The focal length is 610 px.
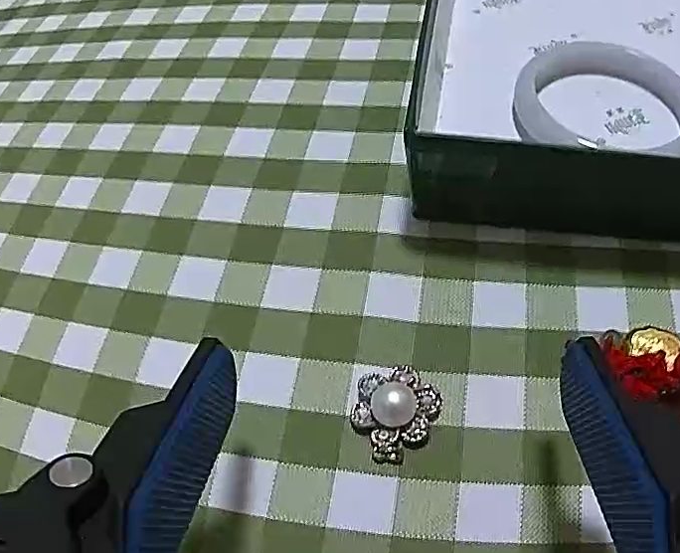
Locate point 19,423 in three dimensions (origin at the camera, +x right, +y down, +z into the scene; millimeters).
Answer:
(-90, 43, 153)

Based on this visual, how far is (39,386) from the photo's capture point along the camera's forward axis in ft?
0.524

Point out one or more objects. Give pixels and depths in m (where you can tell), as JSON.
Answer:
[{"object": "pearl flower brooch", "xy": [398, 413], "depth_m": 0.143}, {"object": "pale bangle", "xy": [609, 97]}]

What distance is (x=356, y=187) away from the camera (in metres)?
0.191

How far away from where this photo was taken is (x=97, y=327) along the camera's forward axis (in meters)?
0.170

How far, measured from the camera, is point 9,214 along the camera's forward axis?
0.200 metres

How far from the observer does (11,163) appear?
0.216m

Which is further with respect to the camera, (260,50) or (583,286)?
(260,50)

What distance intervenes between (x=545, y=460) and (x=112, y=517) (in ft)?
0.327

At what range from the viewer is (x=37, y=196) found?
0.204m

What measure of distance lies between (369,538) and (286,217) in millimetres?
98

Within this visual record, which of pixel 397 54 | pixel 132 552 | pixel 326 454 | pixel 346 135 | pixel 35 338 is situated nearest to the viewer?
pixel 132 552

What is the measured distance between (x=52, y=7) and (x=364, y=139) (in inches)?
8.54

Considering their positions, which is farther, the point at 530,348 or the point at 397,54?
the point at 397,54

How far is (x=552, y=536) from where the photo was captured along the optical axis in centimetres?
12.5

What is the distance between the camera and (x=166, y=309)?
0.562 ft

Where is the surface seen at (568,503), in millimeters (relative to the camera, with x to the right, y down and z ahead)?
(51, 54, 129)

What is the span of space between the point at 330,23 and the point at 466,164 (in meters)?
0.128
